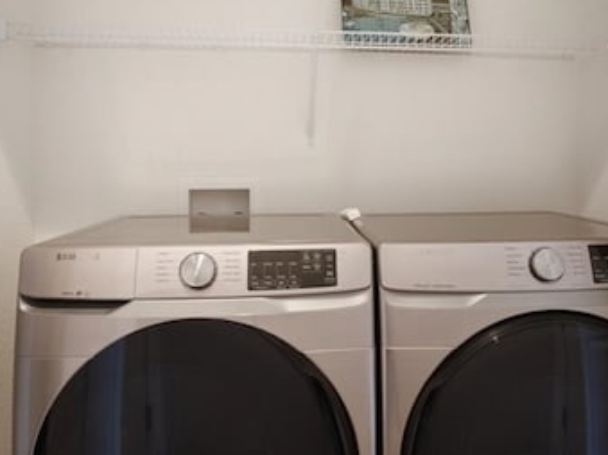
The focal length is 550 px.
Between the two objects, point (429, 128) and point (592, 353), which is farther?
point (429, 128)

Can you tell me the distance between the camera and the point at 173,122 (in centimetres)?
165

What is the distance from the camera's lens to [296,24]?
5.34ft

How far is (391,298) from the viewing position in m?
1.04

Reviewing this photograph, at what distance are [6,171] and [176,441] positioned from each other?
2.86 ft

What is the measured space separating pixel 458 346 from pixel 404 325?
0.35 ft

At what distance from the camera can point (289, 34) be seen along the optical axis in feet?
5.32

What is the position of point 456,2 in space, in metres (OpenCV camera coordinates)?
(0.47, -0.69, 1.60)

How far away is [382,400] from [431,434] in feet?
0.38

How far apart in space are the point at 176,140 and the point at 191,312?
30.8 inches

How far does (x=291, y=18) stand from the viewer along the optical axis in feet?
5.33

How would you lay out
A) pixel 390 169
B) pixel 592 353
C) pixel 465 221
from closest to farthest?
pixel 592 353 → pixel 465 221 → pixel 390 169

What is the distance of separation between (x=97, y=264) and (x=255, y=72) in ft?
2.76

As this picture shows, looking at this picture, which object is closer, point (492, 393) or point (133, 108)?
point (492, 393)

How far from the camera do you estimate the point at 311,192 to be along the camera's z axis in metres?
1.69

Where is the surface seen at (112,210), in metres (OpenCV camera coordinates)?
(-0.56, -0.06, 1.67)

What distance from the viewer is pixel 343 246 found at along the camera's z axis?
3.48 ft

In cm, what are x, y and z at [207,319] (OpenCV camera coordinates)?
(-17, 16, 102)

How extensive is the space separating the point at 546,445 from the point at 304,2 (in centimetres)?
131

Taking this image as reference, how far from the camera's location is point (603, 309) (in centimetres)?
104

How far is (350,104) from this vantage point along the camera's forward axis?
5.49 feet

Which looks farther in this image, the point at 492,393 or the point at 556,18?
the point at 556,18

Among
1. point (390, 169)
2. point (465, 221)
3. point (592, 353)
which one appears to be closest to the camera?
point (592, 353)
